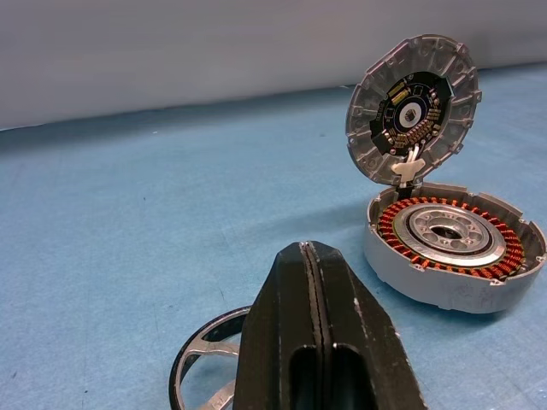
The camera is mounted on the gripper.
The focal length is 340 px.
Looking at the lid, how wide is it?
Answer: Approx. 0.081 metres
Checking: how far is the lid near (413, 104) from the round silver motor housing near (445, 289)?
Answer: Approx. 0.100 metres
